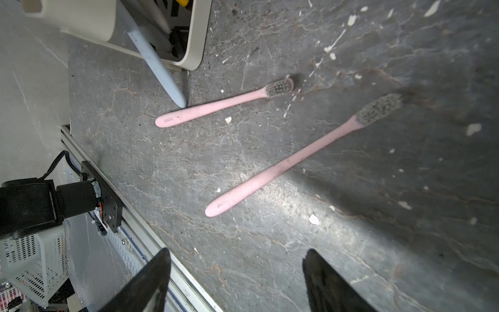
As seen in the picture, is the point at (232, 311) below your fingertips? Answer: Yes.
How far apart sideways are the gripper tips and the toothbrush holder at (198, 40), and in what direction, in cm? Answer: 4.3 centimetres left to line up with the toothbrush holder at (198, 40).
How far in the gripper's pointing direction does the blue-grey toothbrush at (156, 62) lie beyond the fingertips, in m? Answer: Roughly 0.124 metres.
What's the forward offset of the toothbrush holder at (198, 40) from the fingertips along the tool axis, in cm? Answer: The toothbrush holder at (198, 40): 13.8 centimetres.
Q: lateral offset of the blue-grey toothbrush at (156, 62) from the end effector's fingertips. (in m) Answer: From here, 0.081 metres left.
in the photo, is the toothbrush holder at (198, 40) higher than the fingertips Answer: Yes.
